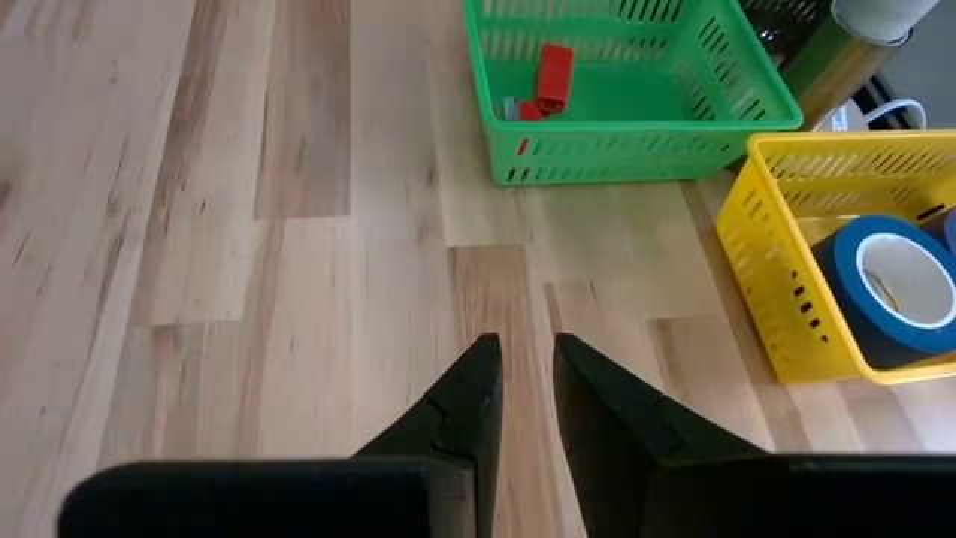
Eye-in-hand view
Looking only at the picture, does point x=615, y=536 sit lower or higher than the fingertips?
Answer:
Lower.
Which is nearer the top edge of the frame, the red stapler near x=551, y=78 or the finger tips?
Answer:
The red stapler near x=551, y=78.
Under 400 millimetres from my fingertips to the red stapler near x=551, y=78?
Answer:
Yes.
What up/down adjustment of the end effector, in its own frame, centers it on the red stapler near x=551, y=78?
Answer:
61 millimetres up.
